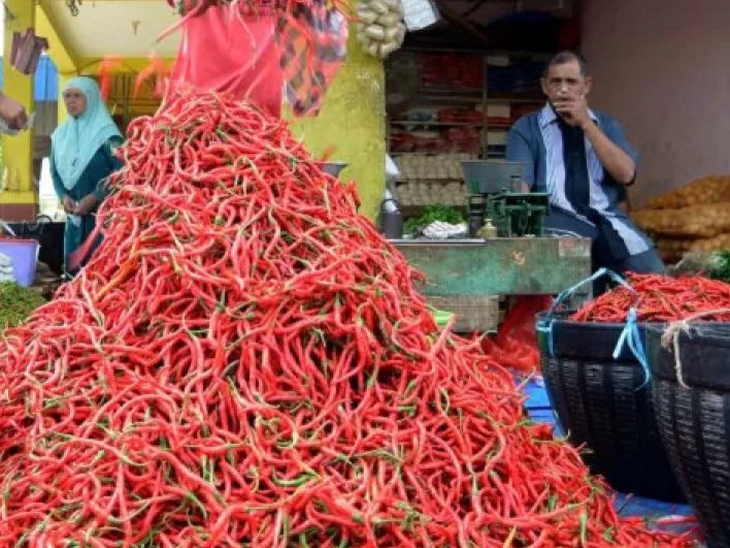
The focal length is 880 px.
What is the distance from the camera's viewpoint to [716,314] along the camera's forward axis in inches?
110

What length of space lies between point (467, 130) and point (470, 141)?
0.48 ft

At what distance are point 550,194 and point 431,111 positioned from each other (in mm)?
6145

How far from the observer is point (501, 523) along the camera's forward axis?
1.95 metres

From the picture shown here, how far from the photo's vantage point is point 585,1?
11467mm

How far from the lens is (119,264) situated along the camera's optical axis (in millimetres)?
2278

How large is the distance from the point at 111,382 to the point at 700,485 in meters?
1.41

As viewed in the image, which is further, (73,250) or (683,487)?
(73,250)

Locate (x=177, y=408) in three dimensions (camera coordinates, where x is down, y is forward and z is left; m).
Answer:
(0.30, 1.94, 0.42)

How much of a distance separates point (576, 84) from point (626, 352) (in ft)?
7.19

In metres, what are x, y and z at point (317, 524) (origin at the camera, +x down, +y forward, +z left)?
(0.50, 1.78, 0.10)

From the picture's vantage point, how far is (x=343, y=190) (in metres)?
2.56

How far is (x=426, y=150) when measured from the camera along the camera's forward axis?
1090cm

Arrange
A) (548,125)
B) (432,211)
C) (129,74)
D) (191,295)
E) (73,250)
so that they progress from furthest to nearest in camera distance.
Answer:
(129,74), (432,211), (73,250), (548,125), (191,295)

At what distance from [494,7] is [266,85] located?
961 cm

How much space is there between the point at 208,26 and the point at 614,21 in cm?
923

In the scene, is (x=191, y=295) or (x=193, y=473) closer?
(x=193, y=473)

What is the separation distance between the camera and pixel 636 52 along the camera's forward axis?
10470mm

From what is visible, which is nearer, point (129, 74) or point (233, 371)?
point (233, 371)

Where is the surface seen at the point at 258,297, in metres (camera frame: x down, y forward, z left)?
(0.06, 2.10, 0.26)

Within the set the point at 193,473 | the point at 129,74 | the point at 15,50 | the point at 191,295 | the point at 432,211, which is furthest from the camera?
the point at 129,74

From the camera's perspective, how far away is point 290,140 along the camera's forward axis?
2.53 m

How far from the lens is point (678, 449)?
2.25 m
